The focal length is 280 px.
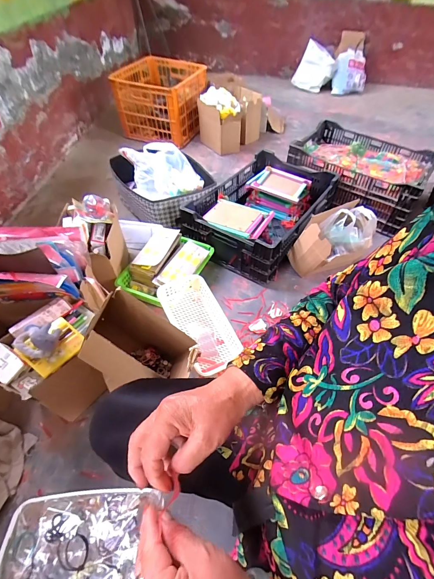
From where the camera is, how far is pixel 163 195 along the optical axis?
53.60 inches

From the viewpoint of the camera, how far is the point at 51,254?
766mm

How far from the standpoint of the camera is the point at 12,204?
1.48m

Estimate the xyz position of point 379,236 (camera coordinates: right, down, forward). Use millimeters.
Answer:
(784, -242, 1335)

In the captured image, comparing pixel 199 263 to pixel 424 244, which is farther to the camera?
pixel 199 263

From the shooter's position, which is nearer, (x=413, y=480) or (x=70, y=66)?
(x=413, y=480)

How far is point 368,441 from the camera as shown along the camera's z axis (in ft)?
0.55

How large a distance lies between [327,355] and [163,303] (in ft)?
1.97

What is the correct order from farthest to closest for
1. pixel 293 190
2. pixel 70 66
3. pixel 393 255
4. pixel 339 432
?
pixel 70 66
pixel 293 190
pixel 393 255
pixel 339 432

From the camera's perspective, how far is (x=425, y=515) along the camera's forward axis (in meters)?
0.12

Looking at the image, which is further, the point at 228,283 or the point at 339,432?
the point at 228,283

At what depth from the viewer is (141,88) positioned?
73.07 inches

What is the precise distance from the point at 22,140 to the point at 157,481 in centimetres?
178.3

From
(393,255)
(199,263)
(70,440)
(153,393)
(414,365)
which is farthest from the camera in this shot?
(199,263)

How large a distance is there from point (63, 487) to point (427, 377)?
0.82 m

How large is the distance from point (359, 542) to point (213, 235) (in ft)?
3.43

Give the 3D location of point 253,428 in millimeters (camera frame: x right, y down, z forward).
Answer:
(47, 179, 340)

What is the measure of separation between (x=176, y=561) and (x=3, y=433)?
72.7cm

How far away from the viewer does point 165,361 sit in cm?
67.4

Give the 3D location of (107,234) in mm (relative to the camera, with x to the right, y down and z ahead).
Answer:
(-350, -168, 1002)

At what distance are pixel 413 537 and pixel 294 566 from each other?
3.74 inches

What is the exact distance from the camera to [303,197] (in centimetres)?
135.1

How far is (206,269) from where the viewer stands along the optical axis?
1172mm
